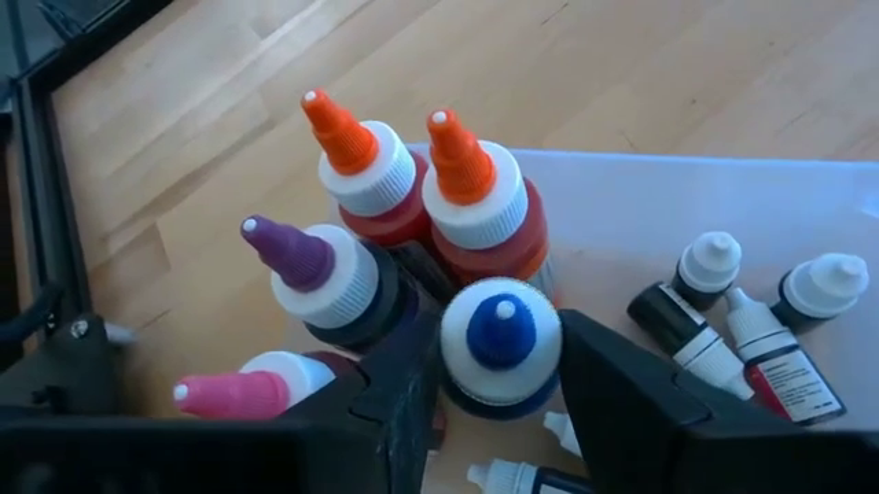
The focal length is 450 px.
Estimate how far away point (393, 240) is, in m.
0.138
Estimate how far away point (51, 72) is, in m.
0.411
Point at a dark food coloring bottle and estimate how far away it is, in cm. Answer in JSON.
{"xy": [344, 288], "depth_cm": 11.8}
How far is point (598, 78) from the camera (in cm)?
24.0
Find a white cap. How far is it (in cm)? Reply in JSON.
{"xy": [826, 283], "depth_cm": 13.5}
